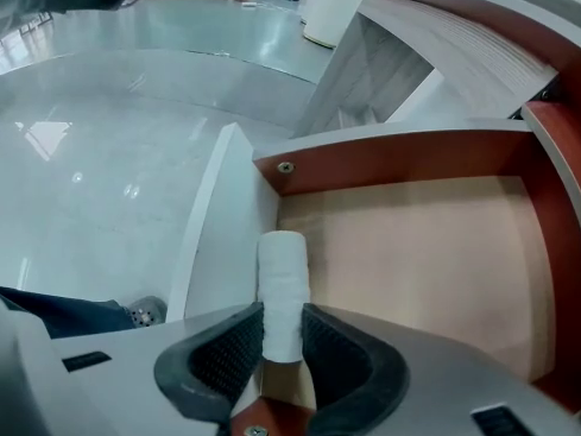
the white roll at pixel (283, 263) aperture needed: 2.8 cm.
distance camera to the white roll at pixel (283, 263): 9.8 cm.
